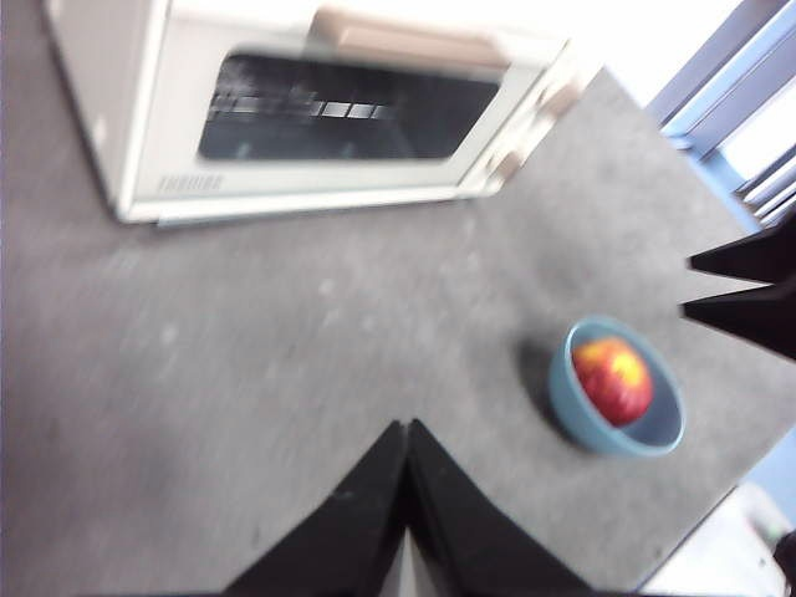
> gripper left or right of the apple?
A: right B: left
B: left
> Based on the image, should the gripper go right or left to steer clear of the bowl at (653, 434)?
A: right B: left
B: left
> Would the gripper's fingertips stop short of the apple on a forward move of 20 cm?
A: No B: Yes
B: Yes
